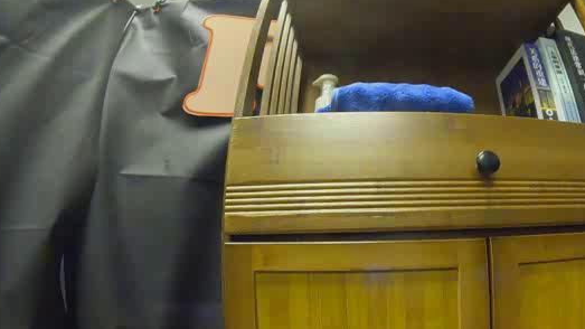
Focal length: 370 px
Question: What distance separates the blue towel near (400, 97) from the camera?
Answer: 0.397m.

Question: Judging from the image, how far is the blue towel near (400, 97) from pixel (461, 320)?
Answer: Roughly 0.286m in a straight line.

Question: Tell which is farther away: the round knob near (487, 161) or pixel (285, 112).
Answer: Looks like pixel (285, 112).

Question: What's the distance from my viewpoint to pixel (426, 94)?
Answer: Depth: 0.398m.

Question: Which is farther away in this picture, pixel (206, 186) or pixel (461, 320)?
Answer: That's pixel (206, 186).

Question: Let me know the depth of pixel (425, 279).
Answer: It's about 0.304m away.

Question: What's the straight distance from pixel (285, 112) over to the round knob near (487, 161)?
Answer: Around 0.428m.

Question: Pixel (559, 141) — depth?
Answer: Roughly 0.326m from the viewpoint.

